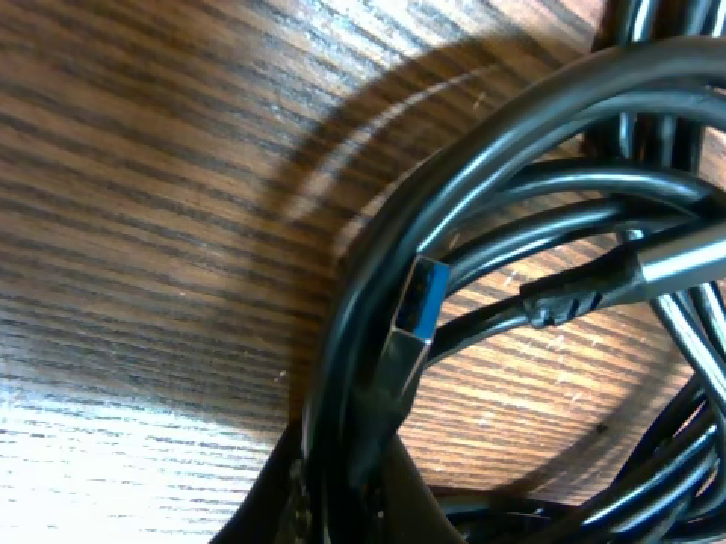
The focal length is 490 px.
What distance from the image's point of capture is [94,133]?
5.9 cm

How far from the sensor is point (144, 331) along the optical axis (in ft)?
0.24

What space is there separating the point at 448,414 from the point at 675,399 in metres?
0.06

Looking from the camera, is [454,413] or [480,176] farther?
[454,413]

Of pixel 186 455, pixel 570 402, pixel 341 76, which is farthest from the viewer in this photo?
pixel 570 402

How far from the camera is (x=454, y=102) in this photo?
72 mm

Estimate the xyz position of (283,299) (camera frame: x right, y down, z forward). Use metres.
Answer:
(-0.013, 0.005, 0.079)

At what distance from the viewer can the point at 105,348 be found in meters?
0.07

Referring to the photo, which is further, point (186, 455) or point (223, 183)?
point (186, 455)

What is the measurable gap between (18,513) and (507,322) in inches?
3.69

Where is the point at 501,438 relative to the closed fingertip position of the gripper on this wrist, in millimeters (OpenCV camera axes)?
(36, 6, 22)

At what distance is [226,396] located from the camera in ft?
0.28

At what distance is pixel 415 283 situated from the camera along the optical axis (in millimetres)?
70

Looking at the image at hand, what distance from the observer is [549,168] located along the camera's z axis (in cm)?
7.7

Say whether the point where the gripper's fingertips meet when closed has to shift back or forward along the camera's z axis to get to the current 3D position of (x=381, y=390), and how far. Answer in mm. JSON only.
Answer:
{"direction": "back", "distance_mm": 25}

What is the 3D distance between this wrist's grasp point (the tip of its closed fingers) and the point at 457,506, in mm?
44

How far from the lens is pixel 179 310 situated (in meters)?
0.07

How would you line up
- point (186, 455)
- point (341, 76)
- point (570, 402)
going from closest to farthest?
point (341, 76)
point (186, 455)
point (570, 402)

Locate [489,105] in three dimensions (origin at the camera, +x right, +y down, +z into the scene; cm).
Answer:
(1.9, -2.5, 7.4)

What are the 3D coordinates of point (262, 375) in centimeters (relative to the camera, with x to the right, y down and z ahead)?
(-1.8, 1.8, 8.6)

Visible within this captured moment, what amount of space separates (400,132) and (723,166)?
6.6 centimetres

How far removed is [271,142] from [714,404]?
4.07 inches

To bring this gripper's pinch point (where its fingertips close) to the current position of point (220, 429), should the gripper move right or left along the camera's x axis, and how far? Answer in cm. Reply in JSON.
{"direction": "left", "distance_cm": 2.3}

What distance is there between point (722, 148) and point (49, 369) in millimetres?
121

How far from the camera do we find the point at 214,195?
0.07 metres

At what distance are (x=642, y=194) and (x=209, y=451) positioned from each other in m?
0.09
